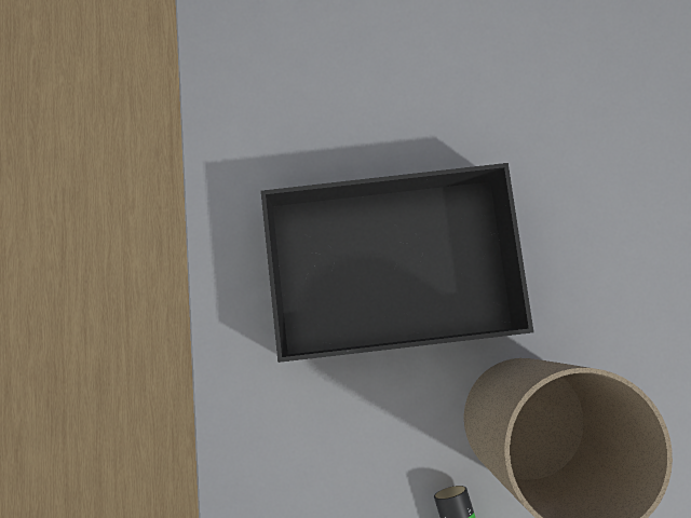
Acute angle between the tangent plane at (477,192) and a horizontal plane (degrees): 0
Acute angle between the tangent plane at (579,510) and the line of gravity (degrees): 0
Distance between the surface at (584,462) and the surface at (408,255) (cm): 25.9
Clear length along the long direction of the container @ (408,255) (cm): 22.9
